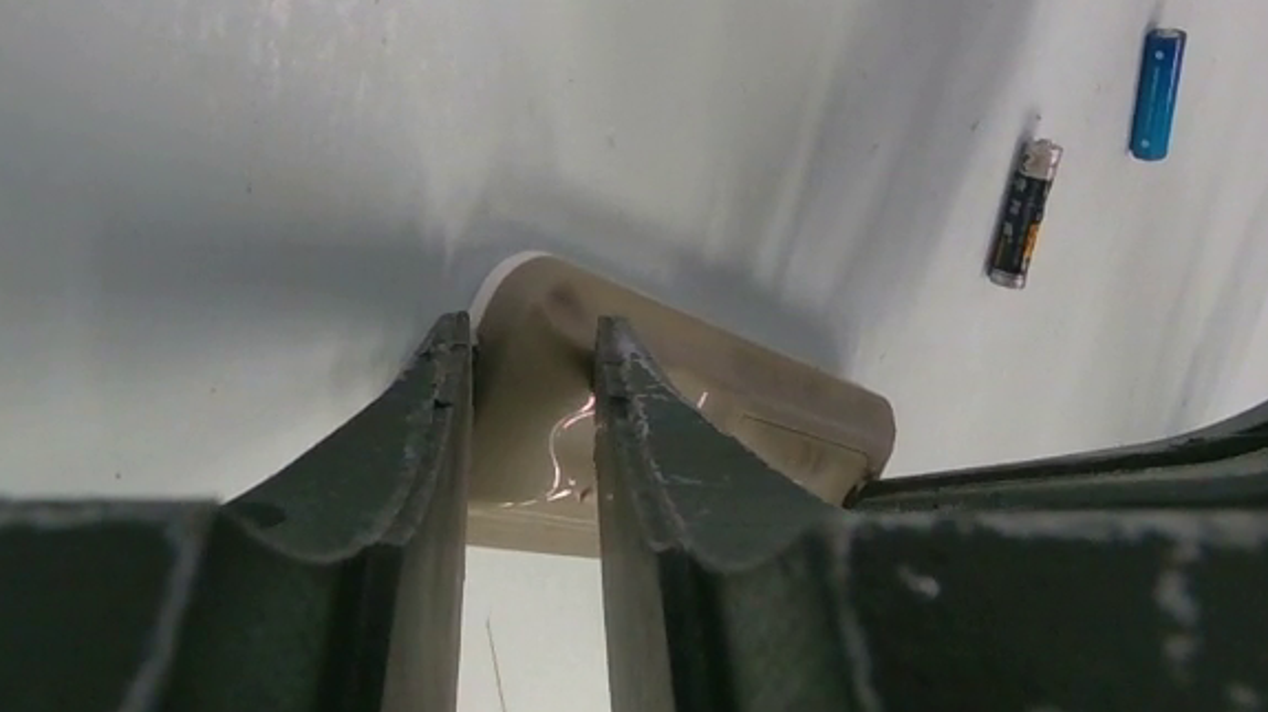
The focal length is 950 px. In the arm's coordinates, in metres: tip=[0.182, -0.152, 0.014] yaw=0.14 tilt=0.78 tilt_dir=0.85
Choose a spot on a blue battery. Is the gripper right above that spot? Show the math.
Blue battery: pixel (1156, 98)
Spot straight below the gripper: (539, 342)
Offset right in the picture ~ 0.255 m
Offset up in the picture ~ -0.006 m, ignoring height (the point only appears above the landing spot because of the viewpoint)
Picture right, in the arm's axes = (cos(yaw), sin(yaw)) = (cos(0.14), sin(0.14)) = (0.990, 0.140)
Picture up, in the arm's axes = (-sin(yaw), cos(yaw)) = (-0.140, 0.990)
Move = offset right * picture right + offset up * picture up = 0.255 * (0.990, 0.140) + (-0.006) * (-0.140, 0.990) = (0.253, 0.030) m
Goal = tip + move = (0.182, -0.152) + (0.253, 0.030) = (0.435, -0.122) m
Distance to move = sqrt(0.253**2 + 0.030**2) = 0.255 m
Lined up (within 0.02 m)? 0.255 >= 0.02, so no
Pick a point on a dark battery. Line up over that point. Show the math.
Dark battery: pixel (1019, 219)
Spot straight below the gripper: (539, 342)
Offset right in the picture ~ 0.177 m
Offset up in the picture ~ -0.028 m, ignoring height (the point only appears above the landing spot because of the viewpoint)
Picture right, in the arm's axes = (cos(yaw), sin(yaw)) = (cos(0.14), sin(0.14)) = (0.990, 0.140)
Picture up, in the arm's axes = (-sin(yaw), cos(yaw)) = (-0.140, 0.990)
Move = offset right * picture right + offset up * picture up = 0.177 * (0.990, 0.140) + (-0.028) * (-0.140, 0.990) = (0.179, -0.003) m
Goal = tip + move = (0.182, -0.152) + (0.179, -0.003) = (0.361, -0.155) m
Distance to move = sqrt(0.179**2 + (-0.003)**2) = 0.179 m
Already lined up (within 0.02 m)? 0.179 >= 0.02, so no
